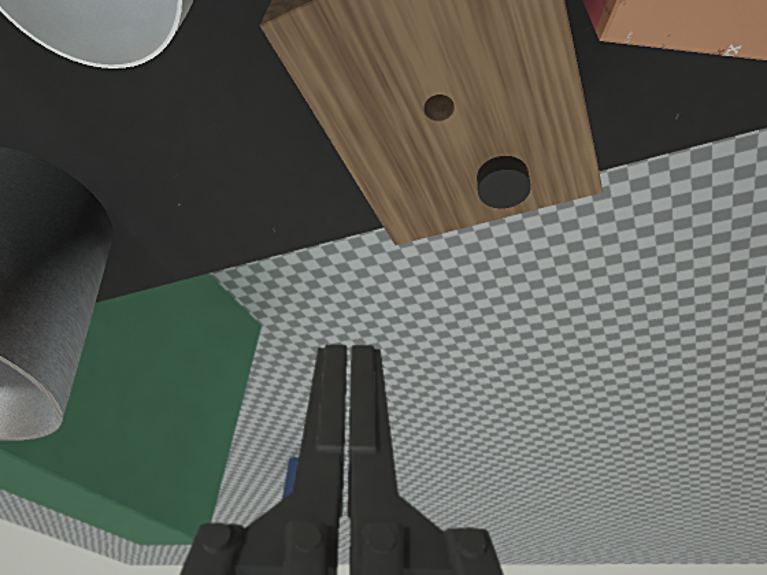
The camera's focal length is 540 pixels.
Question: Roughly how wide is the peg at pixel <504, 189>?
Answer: roughly 1.8 cm

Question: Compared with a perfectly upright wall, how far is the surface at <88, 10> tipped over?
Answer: roughly 7 deg

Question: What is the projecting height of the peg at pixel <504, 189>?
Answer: roughly 0.7 cm

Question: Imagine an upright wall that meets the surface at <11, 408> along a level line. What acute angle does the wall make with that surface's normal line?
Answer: roughly 80 deg

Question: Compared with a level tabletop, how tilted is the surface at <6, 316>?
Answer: roughly 80 deg

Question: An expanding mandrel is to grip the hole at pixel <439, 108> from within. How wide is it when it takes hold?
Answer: roughly 1.0 cm

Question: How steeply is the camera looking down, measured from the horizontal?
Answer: roughly 38 deg

